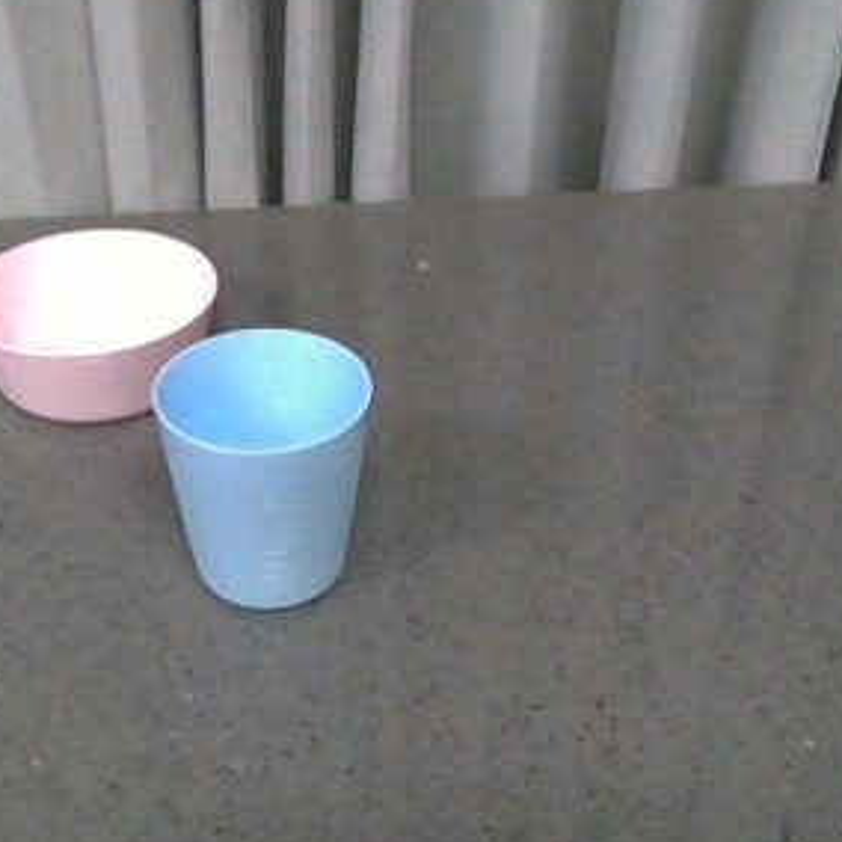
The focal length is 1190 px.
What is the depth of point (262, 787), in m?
0.367
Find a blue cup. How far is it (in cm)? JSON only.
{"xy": [262, 413], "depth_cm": 45.1}
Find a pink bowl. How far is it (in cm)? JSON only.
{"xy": [78, 318], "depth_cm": 59.6}
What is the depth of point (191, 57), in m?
0.682
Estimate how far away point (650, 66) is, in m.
0.700
